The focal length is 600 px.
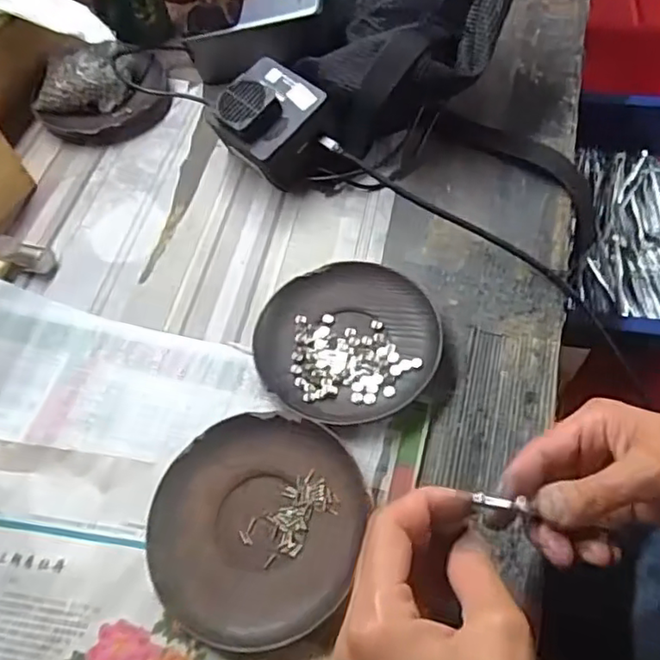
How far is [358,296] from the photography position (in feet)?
1.341

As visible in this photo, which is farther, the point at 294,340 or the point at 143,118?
the point at 143,118

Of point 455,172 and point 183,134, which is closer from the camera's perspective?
point 455,172

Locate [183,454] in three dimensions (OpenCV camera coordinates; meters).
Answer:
(-0.084, 0.070, 0.359)

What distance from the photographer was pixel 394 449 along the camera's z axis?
368mm

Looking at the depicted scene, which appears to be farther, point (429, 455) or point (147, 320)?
point (147, 320)

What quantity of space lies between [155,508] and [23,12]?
406mm

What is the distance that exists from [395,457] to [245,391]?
103mm

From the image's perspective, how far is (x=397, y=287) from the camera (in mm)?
405

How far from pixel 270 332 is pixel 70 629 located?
191 mm

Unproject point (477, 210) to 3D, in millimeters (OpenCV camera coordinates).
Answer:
(112, -91, 445)

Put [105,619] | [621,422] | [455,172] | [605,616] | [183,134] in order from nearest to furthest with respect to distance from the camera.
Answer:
[621,422] < [105,619] < [605,616] < [455,172] < [183,134]

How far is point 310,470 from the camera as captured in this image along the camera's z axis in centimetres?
35.5

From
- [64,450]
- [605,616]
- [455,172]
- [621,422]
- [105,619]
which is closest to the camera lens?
[621,422]

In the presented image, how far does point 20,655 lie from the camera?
33.0 cm

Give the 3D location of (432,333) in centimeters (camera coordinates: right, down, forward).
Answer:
(6.6, 0.1, 38.9)

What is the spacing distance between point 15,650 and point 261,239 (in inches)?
11.19

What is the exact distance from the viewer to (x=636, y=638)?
1.311 ft

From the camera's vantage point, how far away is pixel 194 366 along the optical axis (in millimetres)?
405

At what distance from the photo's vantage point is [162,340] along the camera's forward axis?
0.417 m

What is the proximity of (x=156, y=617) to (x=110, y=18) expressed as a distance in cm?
52.3

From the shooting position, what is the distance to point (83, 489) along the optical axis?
367mm

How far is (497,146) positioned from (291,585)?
345 millimetres
